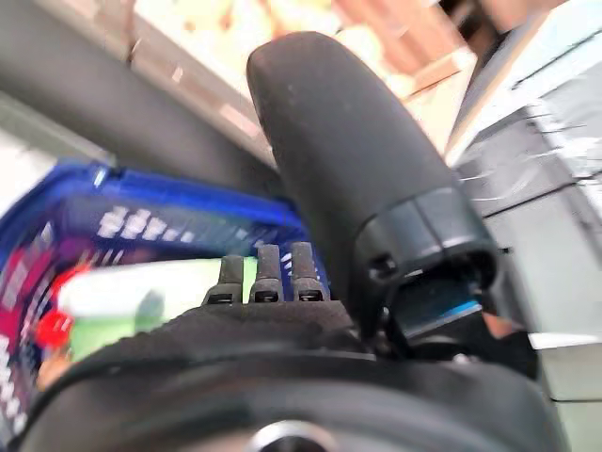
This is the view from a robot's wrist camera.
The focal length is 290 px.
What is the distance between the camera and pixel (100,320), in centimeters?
About 32.9 centimeters from the camera.
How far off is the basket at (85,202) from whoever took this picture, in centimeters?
Estimated at 28.0 centimeters.
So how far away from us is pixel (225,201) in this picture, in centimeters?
35.3 centimeters, roughly.
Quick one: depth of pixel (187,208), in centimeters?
It's about 32.9 centimeters away.
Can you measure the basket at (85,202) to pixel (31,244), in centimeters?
Best guess: 7.6 centimeters.
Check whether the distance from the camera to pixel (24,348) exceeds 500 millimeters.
No.
